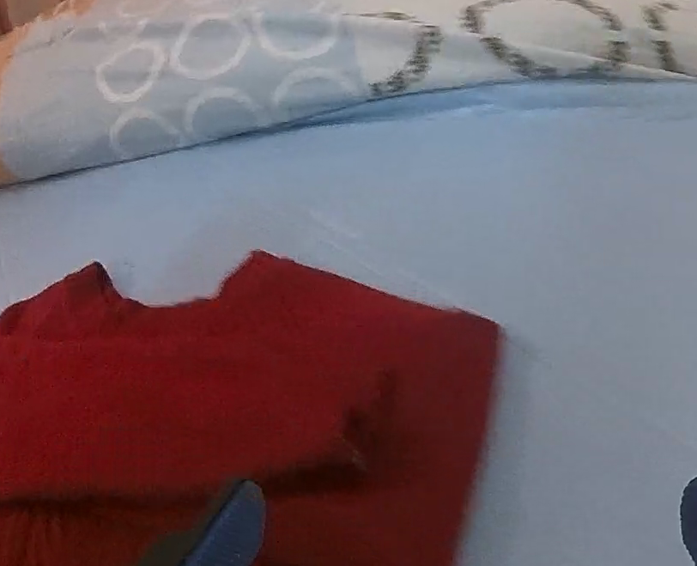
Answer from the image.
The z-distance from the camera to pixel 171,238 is 16.8in.
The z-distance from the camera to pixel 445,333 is 11.2in.
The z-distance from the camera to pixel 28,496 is 9.7in.
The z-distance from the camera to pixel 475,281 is 12.7in.
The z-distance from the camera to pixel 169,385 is 11.6in.
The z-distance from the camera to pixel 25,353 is 13.4in.
